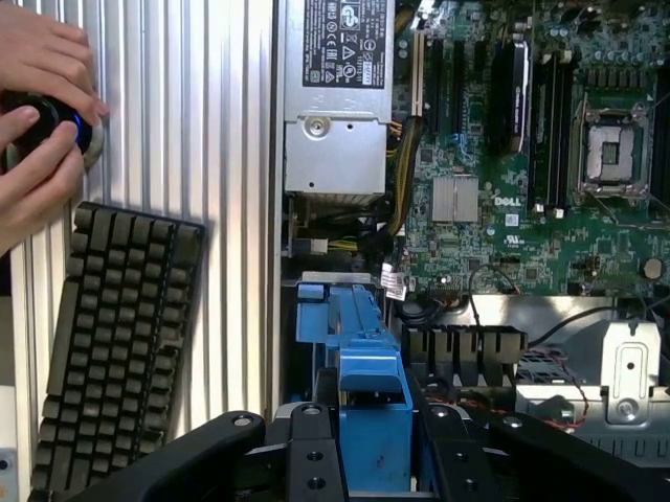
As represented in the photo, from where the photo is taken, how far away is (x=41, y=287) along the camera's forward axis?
1.399ft

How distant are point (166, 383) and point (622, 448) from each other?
0.410 metres

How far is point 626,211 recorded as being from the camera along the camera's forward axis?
16.14 inches

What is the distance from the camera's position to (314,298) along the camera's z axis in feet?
0.895

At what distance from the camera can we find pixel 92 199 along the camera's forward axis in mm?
422

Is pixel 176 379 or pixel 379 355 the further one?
pixel 176 379

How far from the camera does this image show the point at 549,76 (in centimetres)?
38.8

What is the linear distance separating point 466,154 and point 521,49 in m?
0.102

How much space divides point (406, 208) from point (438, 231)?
0.089m

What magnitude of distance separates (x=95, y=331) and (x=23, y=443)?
6.57 inches

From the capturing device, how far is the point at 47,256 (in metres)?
0.425

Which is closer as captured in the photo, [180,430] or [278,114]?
[278,114]

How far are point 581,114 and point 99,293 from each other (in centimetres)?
49.3

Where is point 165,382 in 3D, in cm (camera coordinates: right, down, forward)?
(-16.4, 12.3, 39.8)

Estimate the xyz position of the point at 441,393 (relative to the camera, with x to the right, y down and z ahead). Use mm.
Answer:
(84, 108, 321)

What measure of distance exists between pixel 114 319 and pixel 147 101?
0.222 metres

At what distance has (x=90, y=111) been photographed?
38.8 centimetres

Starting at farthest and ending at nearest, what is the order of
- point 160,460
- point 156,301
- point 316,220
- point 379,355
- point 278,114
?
point 156,301 > point 316,220 > point 278,114 > point 379,355 > point 160,460

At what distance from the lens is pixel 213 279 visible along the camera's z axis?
0.430 m

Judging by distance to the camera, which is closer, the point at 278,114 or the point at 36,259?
the point at 278,114

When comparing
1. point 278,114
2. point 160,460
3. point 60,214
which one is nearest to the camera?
point 160,460

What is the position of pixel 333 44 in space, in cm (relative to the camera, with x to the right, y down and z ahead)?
(-0.1, -12.9, 25.1)

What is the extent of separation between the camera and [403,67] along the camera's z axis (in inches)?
15.52
